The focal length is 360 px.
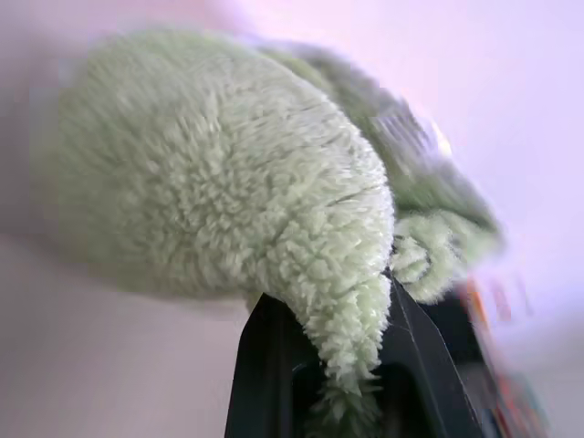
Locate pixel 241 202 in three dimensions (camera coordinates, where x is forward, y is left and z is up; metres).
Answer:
(0.064, 0.009, 0.003)

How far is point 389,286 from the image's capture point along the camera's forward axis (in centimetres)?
6.3

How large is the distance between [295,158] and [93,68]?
0.165 ft

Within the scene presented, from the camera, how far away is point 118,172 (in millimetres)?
68

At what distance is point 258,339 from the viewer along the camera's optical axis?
0.063 metres

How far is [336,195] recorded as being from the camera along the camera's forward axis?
0.062 meters

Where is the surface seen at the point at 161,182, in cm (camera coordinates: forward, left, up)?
(7.0, 2.5, 0.7)

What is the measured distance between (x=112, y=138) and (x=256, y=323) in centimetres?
4.5

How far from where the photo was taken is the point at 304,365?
6.0 cm

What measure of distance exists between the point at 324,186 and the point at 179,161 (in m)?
0.029

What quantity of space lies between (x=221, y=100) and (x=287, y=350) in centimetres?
4.9

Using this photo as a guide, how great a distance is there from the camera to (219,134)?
6.9cm

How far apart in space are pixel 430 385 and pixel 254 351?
1.14 inches

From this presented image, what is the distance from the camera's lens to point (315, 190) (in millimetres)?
61

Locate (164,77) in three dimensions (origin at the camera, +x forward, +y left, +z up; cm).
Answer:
(7.4, 2.6, 3.0)

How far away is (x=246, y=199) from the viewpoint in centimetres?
6.3

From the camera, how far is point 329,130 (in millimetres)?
72

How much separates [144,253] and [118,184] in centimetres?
1.4
